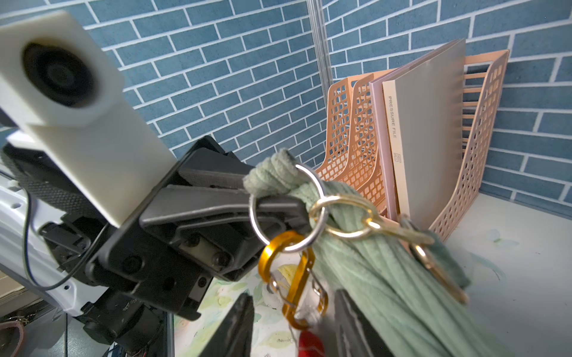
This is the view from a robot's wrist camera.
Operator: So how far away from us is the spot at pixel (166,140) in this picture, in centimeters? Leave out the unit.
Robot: 57.8
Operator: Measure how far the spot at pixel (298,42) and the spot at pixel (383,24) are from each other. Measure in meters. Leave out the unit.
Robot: 0.268
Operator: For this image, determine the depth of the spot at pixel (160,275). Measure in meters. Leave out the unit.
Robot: 0.108
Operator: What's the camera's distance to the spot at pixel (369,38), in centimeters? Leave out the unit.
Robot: 55.8
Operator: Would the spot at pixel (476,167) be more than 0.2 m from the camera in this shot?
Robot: Yes.
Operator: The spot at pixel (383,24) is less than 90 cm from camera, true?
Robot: Yes.
